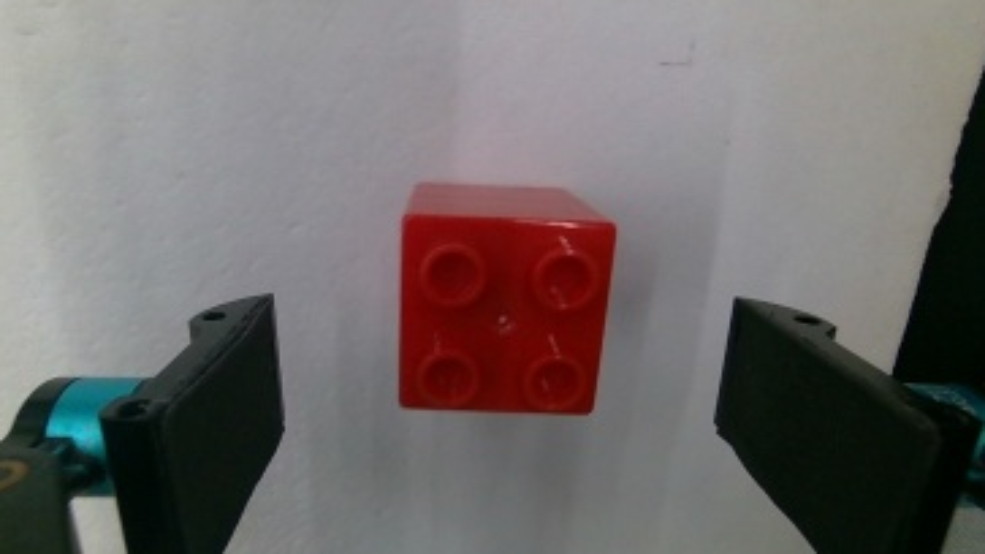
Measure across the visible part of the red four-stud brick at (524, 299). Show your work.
Real size ≈ 3.0 cm
Edges: (399, 294), (605, 303)
Size in the image = √((605 − 399)² + (303 − 294)²) = 206 px
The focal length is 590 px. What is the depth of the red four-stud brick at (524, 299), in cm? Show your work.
Distance = focal length × real size ÷ size in the image = 590 × 3.0 ÷ 206 = 8.6 cm
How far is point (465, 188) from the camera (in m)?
0.118
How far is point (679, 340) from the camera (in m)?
0.135
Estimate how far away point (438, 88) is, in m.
0.121
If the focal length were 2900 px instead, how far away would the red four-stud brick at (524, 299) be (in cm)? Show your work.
Distance = focal length × real size ÷ size in the image = 2900 × 3.0 ÷ 206 = 42.2 cm
